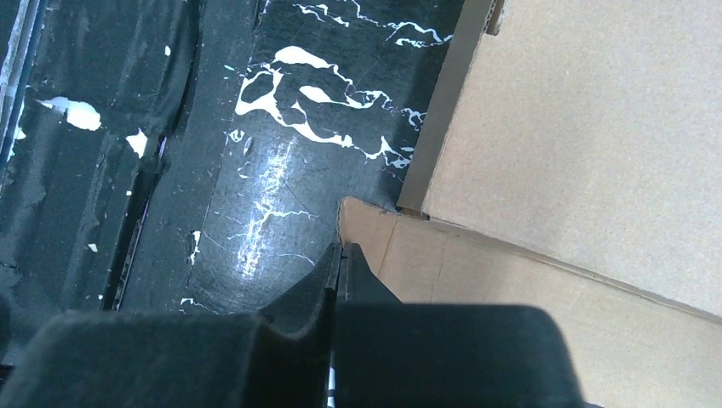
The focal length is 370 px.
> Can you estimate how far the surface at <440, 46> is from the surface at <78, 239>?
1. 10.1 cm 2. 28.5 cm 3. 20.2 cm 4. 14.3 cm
3.
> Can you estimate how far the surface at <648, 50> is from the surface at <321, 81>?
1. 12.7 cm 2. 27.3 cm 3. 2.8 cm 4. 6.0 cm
1.
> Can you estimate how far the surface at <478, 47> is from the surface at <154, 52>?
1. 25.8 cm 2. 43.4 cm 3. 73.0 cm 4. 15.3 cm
4.
